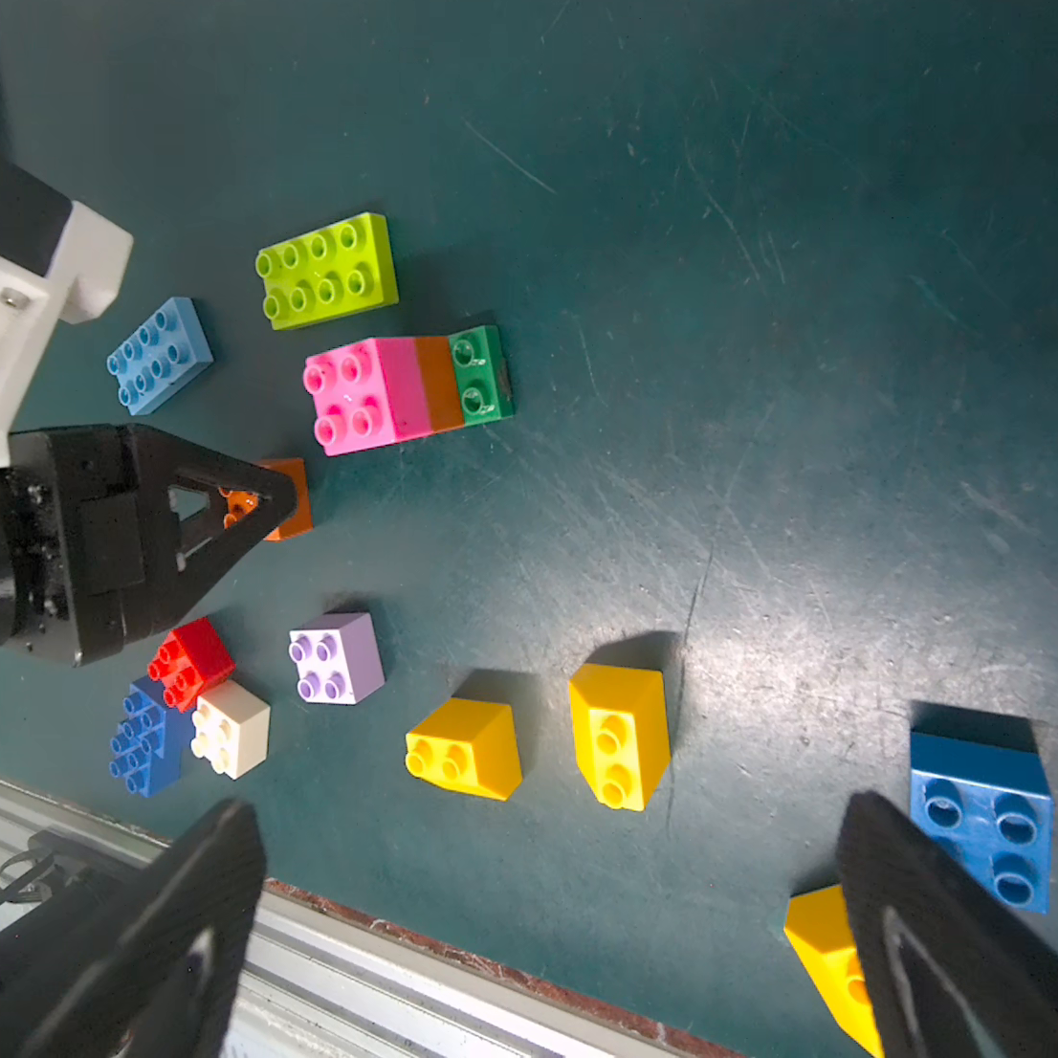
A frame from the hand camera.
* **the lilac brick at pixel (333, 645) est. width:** 3.6 cm
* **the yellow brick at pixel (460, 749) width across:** 4.4 cm
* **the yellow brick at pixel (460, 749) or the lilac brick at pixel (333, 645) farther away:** the lilac brick
